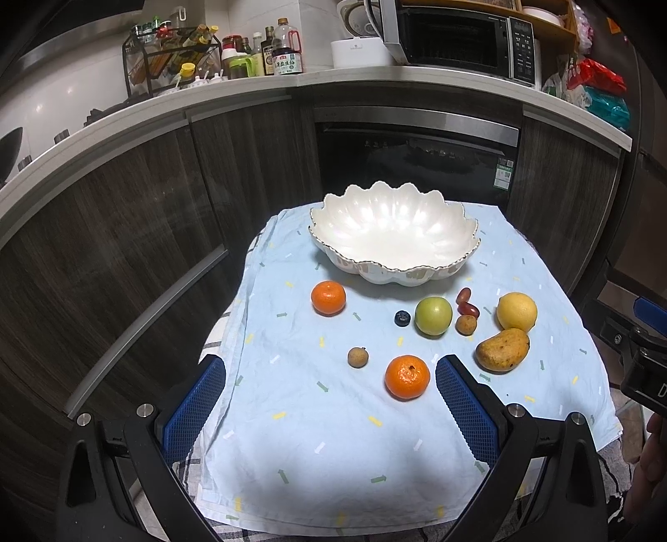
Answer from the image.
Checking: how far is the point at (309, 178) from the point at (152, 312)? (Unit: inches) about 24.9 inches
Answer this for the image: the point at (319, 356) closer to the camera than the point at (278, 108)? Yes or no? yes
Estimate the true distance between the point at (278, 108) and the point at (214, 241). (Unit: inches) about 16.3 inches
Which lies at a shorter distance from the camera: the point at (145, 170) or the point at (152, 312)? the point at (145, 170)
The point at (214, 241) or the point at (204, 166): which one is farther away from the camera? the point at (214, 241)
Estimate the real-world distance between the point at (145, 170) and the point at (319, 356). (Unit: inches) about 17.6 inches
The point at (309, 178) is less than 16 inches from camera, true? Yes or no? no
